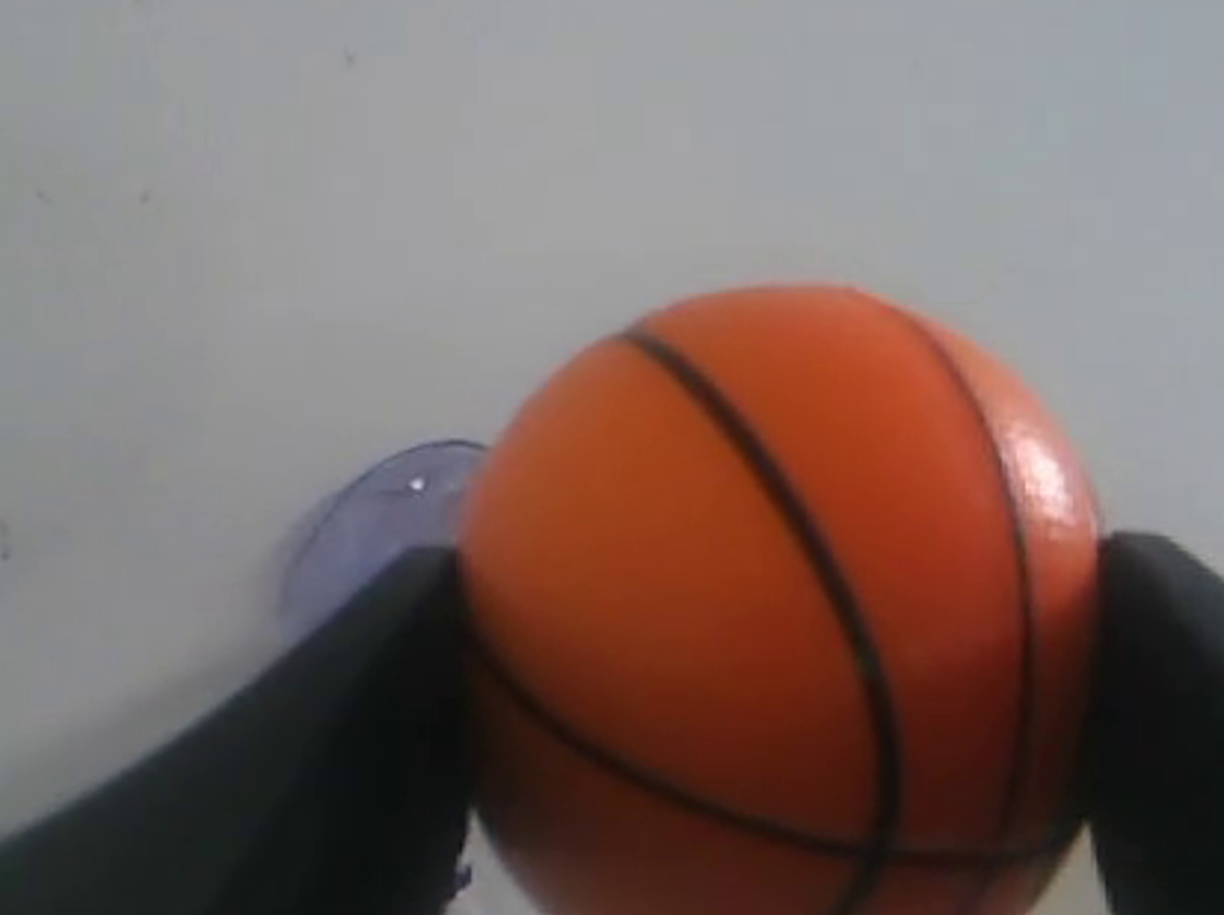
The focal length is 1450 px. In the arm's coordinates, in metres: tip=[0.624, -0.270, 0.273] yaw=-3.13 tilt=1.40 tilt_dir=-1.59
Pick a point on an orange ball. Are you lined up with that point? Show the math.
Orange ball: at (777, 641)
Spot straight below the gripper: (800, 710)
Error right in the picture ~ -0.005 m
Error up in the picture ~ -0.009 m, after correcting for the viewing angle (in raw pixels, the point is above the landing spot)
Picture right, in the arm's axes = (cos(yaw), sin(yaw)) = (cos(-3.13), sin(-3.13)) = (-1.000, -0.012)
Picture up, in the arm's axes = (-sin(yaw), cos(yaw)) = (0.012, -1.000)
Move = error right * picture right + error up * picture up = -0.005 * (-1.000, -0.012) + (-0.009) * (0.012, -1.000) = (0.005, 0.009) m
Target = tip + move = (0.624, -0.270) + (0.005, 0.009) = (0.629, -0.261) m
Distance to move = sqrt(0.005**2 + 0.009**2) = 0.010 m
Lined up (within 0.02 m)? 0.010 < 0.02, so yes
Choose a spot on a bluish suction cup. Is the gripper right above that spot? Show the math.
Bluish suction cup: at (366, 540)
Spot straight below the gripper: (800, 710)
Error right in the picture ~ -0.051 m
Error up in the picture ~ 0.076 m
Picture right, in the arm's axes = (cos(yaw), sin(yaw)) = (cos(-3.13), sin(-3.13)) = (-1.000, -0.012)
Picture up, in the arm's axes = (-sin(yaw), cos(yaw)) = (0.012, -1.000)
Move = error right * picture right + error up * picture up = -0.051 * (-1.000, -0.012) + 0.076 * (0.012, -1.000) = (0.052, -0.075) m
Target = tip + move = (0.624, -0.270) + (0.052, -0.075) = (0.676, -0.345) m
Distance to move = sqrt(0.052**2 + (-0.075)**2) = 0.091 m
Lined up (within 0.02 m)? 0.091 >= 0.02, so no
